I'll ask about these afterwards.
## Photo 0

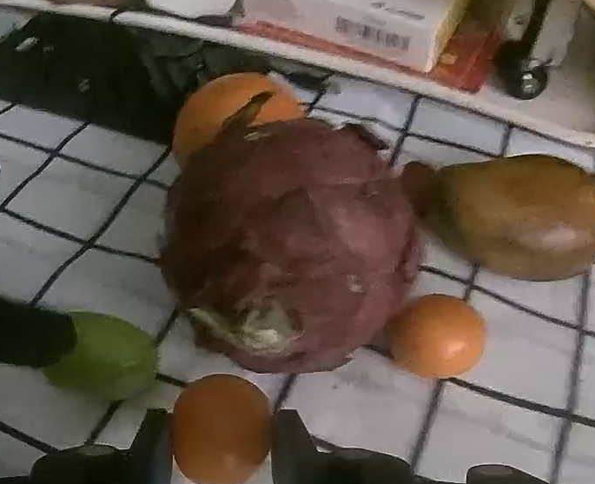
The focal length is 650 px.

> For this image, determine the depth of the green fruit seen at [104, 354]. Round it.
19 centimeters.
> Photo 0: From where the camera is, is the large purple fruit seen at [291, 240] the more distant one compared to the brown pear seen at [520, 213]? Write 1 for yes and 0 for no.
0
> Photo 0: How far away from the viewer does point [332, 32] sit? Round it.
33 centimeters.
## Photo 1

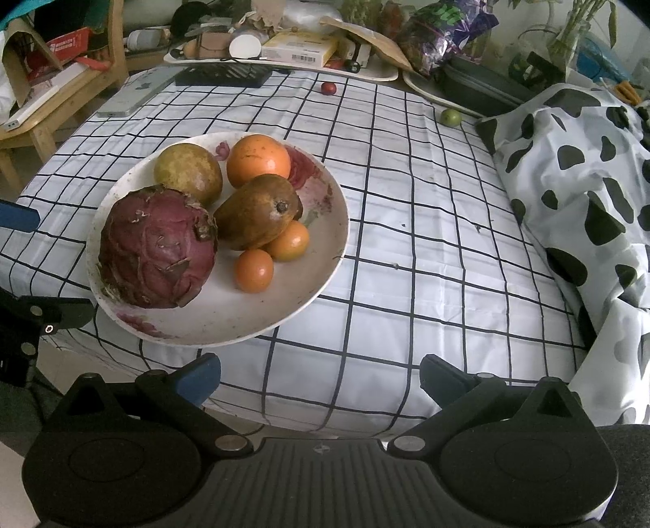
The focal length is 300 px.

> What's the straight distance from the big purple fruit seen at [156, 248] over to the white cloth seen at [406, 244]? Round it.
19 centimeters.
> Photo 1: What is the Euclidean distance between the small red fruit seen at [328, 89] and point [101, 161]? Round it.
31 centimeters.
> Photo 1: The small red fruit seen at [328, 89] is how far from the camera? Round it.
36 centimeters.
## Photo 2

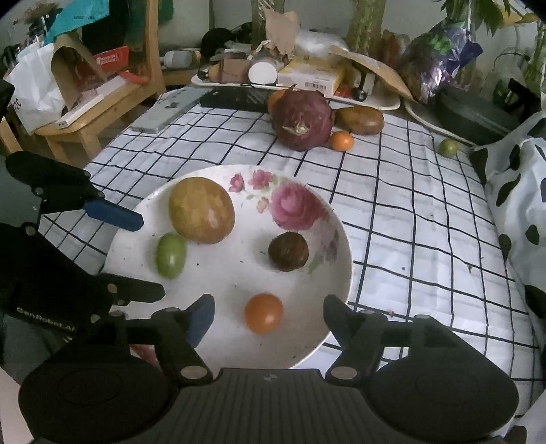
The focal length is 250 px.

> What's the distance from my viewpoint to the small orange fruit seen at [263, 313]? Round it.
17 centimeters.
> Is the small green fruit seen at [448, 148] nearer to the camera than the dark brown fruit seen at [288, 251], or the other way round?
The dark brown fruit.
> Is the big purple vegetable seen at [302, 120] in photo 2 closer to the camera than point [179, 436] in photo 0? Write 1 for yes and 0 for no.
0
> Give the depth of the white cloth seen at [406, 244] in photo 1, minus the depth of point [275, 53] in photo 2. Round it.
-16 centimeters.
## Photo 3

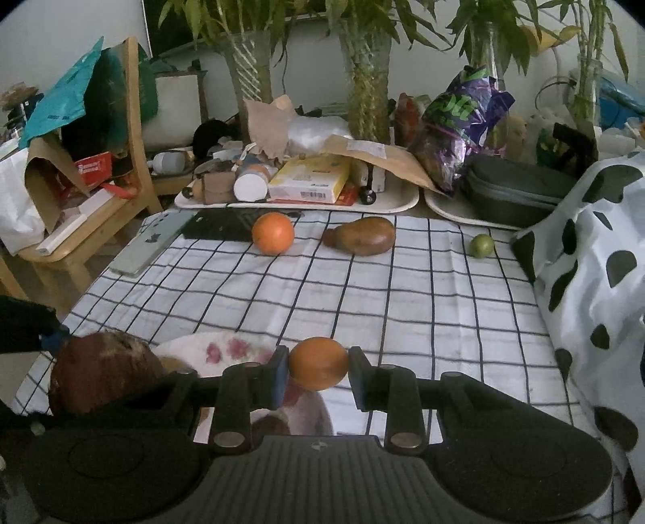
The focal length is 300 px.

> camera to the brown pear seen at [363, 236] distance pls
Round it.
34 centimeters.
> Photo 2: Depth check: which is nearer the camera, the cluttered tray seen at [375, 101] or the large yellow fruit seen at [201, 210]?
The large yellow fruit.
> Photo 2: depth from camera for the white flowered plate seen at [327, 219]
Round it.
21 centimeters.
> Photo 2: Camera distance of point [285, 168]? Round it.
29 centimeters.
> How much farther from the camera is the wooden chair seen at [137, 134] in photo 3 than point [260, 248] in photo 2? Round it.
48 centimeters.
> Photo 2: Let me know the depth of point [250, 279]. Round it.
21 centimeters.
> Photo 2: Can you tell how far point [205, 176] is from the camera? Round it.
25 centimeters.
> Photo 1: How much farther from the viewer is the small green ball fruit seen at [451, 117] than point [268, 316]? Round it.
17 centimeters.
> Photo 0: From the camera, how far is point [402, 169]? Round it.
27 centimeters.
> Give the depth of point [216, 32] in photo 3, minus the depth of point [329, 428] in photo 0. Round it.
23 centimeters.
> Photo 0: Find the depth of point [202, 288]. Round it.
17 centimeters.
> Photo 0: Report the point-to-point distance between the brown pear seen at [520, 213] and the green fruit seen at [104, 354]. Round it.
15 centimeters.
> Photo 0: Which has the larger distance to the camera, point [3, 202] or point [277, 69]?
Point [277, 69].
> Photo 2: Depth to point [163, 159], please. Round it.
31 centimeters.
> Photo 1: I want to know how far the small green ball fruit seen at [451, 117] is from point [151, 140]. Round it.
39 centimeters.
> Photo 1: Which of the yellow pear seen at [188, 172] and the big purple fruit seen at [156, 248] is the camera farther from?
The yellow pear.
